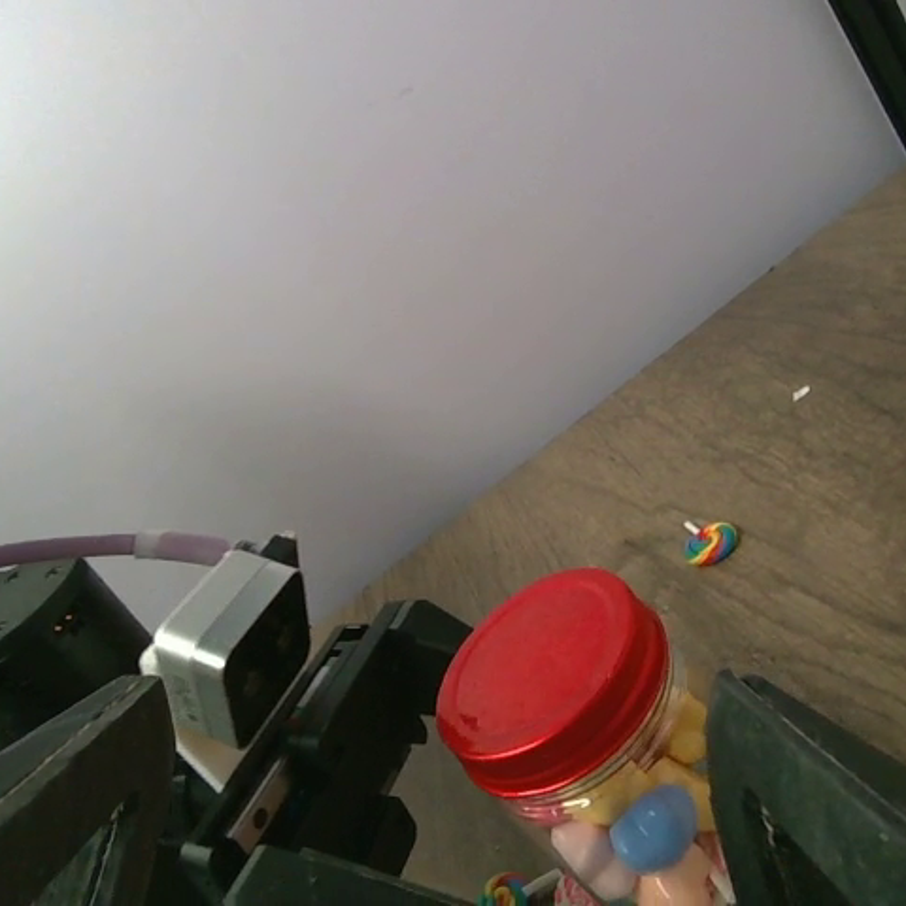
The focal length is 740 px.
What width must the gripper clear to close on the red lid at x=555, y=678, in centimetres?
About 5.9 cm across.
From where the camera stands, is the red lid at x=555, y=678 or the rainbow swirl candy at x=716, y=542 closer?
Should be the red lid.
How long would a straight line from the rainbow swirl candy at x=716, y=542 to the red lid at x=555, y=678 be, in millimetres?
Somewhere around 222 mm.
